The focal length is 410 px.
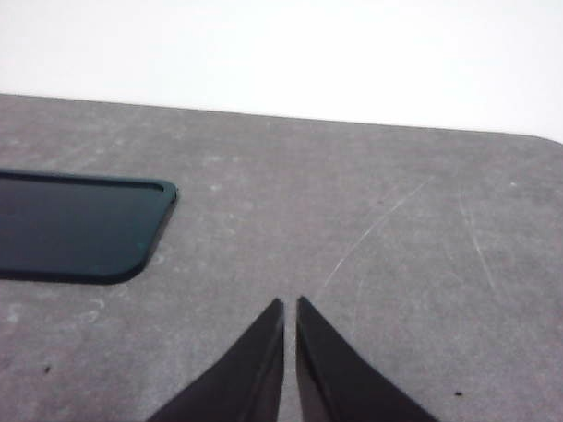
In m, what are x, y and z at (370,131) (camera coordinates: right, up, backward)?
(0.146, 0.131, -0.680)

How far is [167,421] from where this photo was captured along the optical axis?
0.220 feet

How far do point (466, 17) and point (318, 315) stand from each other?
673 millimetres

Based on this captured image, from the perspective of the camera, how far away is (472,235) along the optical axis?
423 mm

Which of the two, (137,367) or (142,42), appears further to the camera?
(142,42)

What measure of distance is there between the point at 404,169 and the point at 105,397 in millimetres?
443

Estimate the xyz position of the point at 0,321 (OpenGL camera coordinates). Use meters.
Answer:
(-0.185, -0.073, -0.277)

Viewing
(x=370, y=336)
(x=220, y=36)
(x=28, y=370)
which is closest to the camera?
(x=28, y=370)

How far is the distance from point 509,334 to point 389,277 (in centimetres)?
9.6

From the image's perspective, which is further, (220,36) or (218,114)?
(218,114)

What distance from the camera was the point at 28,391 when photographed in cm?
23.5

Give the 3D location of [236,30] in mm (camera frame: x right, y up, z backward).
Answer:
(-68, 274, -636)

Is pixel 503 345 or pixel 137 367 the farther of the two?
pixel 503 345

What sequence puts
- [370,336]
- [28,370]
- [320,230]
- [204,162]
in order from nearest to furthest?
[28,370] → [370,336] → [320,230] → [204,162]

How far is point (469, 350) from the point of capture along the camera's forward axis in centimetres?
28.8

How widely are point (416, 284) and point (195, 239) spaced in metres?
0.197

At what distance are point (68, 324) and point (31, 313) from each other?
0.029 metres

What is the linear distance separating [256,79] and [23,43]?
0.355m

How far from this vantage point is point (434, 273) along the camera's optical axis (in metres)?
0.362

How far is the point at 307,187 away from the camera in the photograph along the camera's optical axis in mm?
486

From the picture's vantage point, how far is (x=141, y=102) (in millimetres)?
689

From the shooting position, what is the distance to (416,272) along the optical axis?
0.361 metres

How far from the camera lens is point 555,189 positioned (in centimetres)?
54.2
